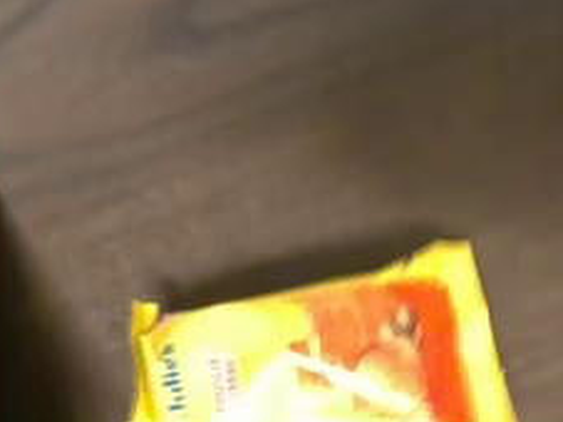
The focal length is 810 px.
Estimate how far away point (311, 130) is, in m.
0.29
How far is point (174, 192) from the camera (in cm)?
29.4
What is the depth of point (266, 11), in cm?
29.9
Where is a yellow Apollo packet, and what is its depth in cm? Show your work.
Pixel: (345, 363)
Opposite edges: (138, 397), (491, 344)
Size in pixels = sqrt((491 - 138)^2 + (397 - 344)^2) = 357 px
Real size ≈ 11.0 cm
Distance from the camera = focal length * real size / size in pixels = 810 * 11.0 / 357 = 25.0 cm
